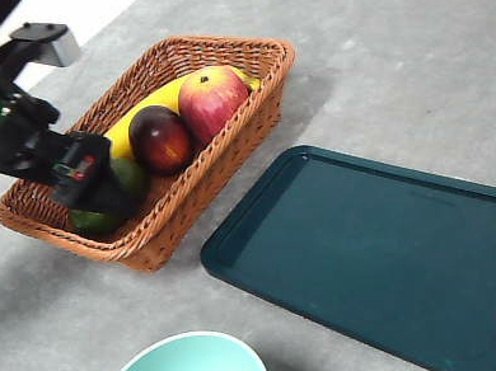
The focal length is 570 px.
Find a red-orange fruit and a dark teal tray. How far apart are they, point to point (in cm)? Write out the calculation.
Red-orange fruit: at (213, 95), depth ~ 53.3 cm
Dark teal tray: at (396, 258), depth ~ 44.1 cm
Offset in the image plane ~ 21.4 cm
Depth offset = 53.3 - 44.1 = 9.2 cm
Straight-line distance = sqrt(offset in the image plane**2 + depth offset**2) = sqrt(21.4**2 + 9.2**2) = 23.3 cm
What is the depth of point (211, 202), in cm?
55.1
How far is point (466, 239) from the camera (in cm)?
43.2
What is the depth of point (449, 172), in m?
0.483
